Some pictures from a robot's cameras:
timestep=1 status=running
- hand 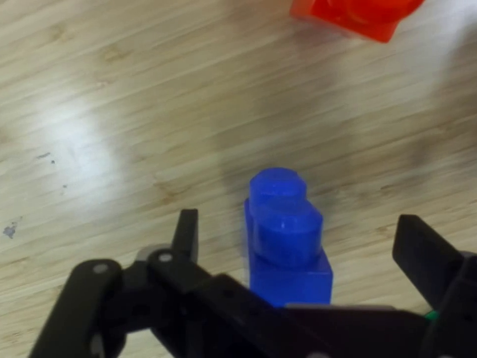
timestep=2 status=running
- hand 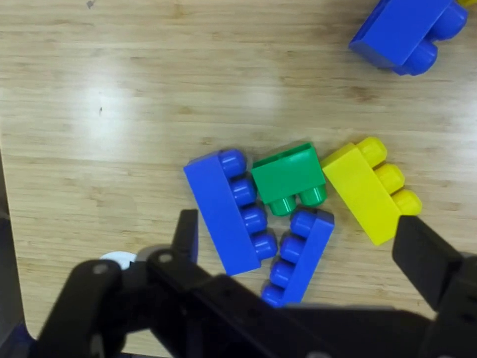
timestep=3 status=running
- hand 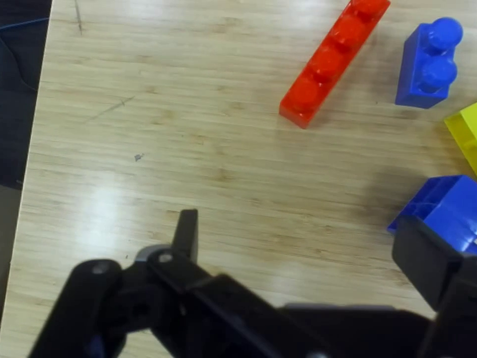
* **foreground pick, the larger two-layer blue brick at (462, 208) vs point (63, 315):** point (63, 315)
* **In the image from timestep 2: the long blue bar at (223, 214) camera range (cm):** 35.7
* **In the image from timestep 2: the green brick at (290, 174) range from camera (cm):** 34.5
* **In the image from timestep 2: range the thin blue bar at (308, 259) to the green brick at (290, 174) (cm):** 8.7
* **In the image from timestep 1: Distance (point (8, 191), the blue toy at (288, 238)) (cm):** 15.1
